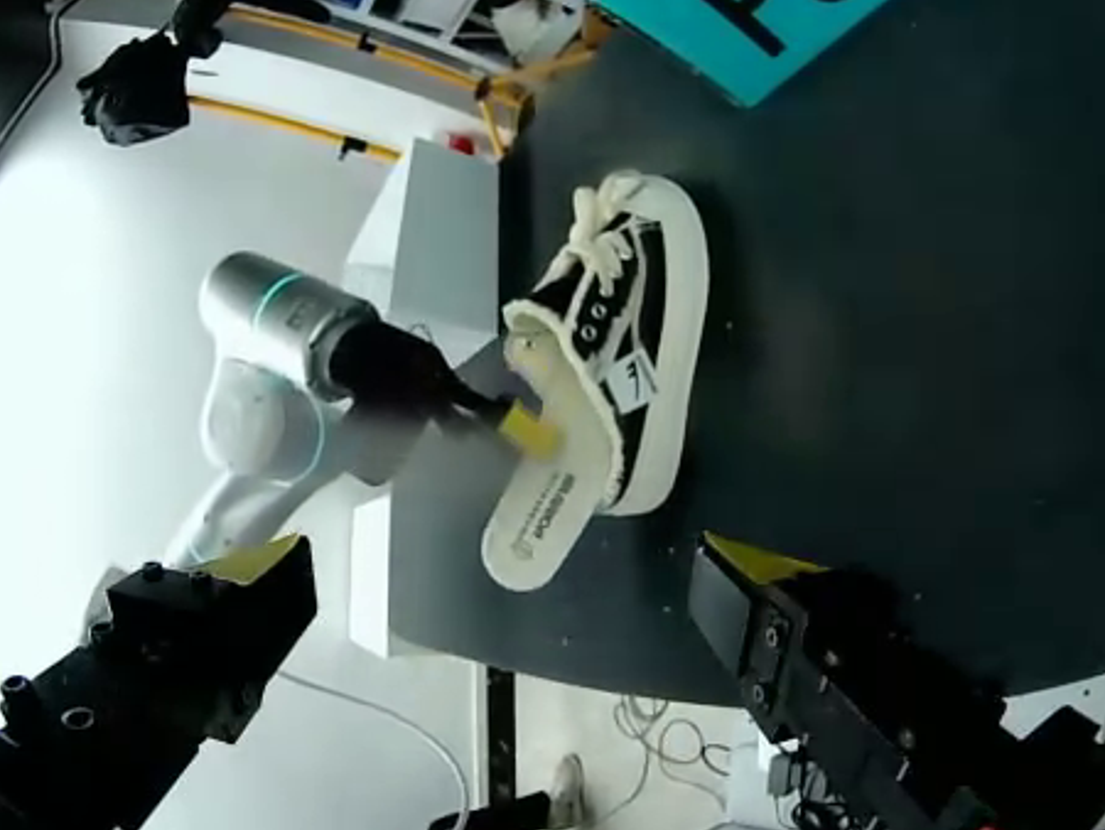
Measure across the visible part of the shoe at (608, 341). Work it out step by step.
Real size ≈ 13.4 cm
Edges: (506, 324), (695, 356)
Size in the image = √((695 - 506)² + (356 - 324)²) = 192 px
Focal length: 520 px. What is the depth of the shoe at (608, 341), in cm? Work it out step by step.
Distance = focal length × real size / size in the image = 520 × 13.4 / 192 = 36.3 cm
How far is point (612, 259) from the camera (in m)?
0.346
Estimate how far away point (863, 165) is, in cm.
24.3
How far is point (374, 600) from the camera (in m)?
1.310
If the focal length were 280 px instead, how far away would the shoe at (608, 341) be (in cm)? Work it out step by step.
Distance = focal length × real size / size in the image = 280 × 13.4 / 192 = 19.5 cm
